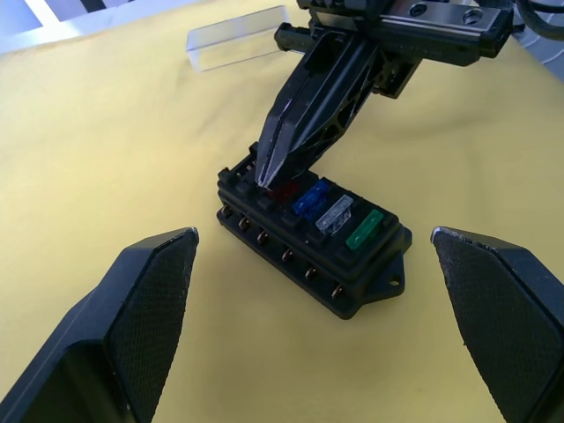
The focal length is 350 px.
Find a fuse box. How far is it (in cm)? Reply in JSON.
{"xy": [336, 242], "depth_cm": 14.3}
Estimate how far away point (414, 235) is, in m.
0.170
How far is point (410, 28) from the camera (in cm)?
12.4
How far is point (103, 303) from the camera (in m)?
0.062
